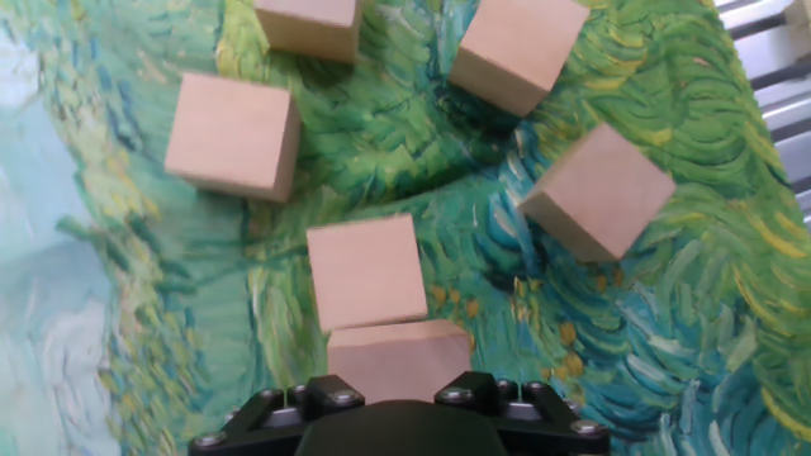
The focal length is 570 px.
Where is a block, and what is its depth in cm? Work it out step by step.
Pixel: (598, 196)
Edge pixels: (560, 242), (637, 151)
Size in the image = √((637 - 560)² + (242 - 151)²) = 119 px
Physical size ≈ 7.3 cm
Depth = focal length × physical size / size in the image = 570 × 7.3 / 119 = 35.0 cm
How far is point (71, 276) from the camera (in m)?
0.36
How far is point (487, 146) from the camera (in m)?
0.39
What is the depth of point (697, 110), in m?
0.41
